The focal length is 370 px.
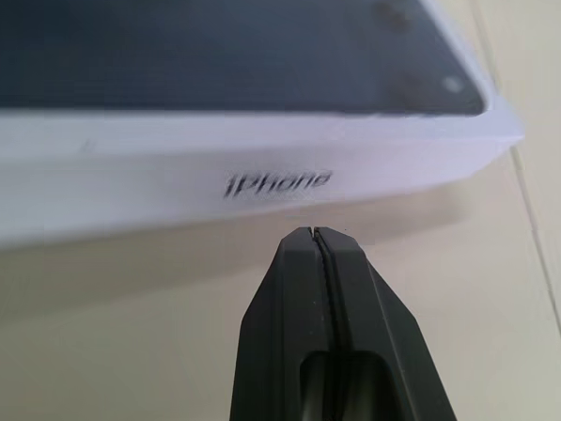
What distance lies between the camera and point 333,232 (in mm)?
87

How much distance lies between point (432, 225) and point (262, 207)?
0.286 ft

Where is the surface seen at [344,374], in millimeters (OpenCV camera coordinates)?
(11, 27, 61)

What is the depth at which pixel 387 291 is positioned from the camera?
0.070 m

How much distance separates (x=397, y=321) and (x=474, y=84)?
0.342 feet

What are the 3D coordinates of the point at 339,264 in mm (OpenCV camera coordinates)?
(12, 11, 72)

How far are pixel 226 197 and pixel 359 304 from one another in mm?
55

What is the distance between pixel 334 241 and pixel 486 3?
0.248 metres

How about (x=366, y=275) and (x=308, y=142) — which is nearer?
(x=366, y=275)

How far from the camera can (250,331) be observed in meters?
0.065

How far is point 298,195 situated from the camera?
4.66 inches

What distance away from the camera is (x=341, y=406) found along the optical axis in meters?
0.064

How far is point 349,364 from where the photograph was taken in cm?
6.0

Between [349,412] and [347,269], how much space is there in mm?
25

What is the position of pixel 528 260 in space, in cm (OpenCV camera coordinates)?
(12.7, 2.6, 18.8)

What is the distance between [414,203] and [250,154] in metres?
0.099

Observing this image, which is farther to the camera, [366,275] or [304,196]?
[304,196]

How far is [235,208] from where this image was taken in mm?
114

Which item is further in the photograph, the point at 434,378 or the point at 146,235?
the point at 146,235

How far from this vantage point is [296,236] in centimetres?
8.4

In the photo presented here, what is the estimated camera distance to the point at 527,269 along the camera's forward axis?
0.186 meters
